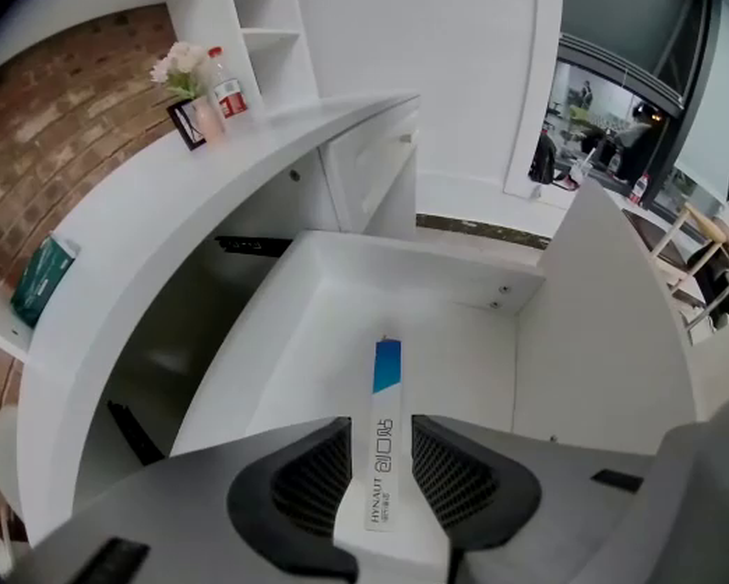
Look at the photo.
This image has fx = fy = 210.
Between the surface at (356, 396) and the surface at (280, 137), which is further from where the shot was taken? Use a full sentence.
In terms of distance to the camera, between the surface at (280, 137) and the surface at (356, 396) the larger belongs to the surface at (356, 396).
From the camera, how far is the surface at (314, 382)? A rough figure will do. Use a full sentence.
The surface at (314, 382) sits 0.23 meters from the camera.
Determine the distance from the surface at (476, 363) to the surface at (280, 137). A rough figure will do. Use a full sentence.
The surface at (476, 363) and the surface at (280, 137) sit about 0.32 meters from each other.
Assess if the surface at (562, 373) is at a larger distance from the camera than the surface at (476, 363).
no
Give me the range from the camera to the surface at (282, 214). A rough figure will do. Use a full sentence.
Looking through the camera, the surface at (282, 214) is about 0.29 meters away.
